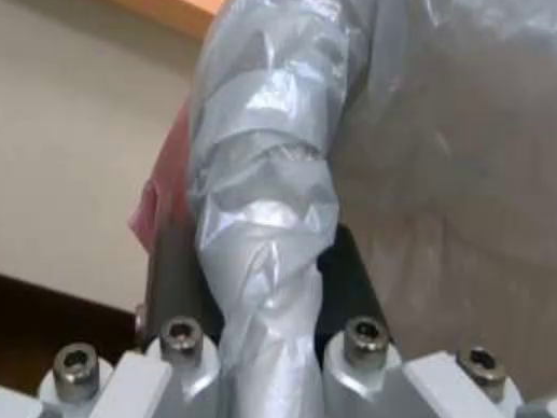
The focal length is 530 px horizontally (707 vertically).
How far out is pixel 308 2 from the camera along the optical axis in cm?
13.1

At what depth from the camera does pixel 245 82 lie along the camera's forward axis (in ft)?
0.406

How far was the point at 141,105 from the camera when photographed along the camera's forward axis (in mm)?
276

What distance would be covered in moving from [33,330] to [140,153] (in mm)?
372

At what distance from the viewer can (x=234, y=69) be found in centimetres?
12.6

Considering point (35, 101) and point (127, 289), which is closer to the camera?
point (35, 101)

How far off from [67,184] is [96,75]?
52 millimetres

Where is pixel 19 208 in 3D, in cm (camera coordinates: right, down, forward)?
(-14.6, 0.0, 28.0)

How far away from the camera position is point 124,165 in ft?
0.944

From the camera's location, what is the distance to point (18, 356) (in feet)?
1.764

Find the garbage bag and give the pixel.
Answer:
(265, 247)

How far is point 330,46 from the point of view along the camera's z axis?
0.429 ft

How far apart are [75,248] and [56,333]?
32.6 centimetres

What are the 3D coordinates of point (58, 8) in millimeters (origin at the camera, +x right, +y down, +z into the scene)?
(-106, -73, 242)

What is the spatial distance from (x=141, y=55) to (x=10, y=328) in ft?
1.326

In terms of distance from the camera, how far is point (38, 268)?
0.297 metres
